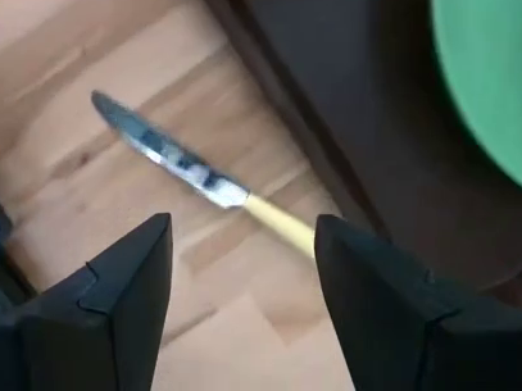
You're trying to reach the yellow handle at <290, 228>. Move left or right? Right.
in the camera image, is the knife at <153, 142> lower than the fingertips No.
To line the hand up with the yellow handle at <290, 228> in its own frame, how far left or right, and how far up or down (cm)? Right: 3.6 centimetres, down: 6.6 centimetres.
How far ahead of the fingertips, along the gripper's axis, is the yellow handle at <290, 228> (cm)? Around 12.4 centimetres.
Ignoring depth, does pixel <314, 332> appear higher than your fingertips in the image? No.
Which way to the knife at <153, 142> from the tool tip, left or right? Left.
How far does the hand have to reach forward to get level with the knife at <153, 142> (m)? Around 0.135 metres.
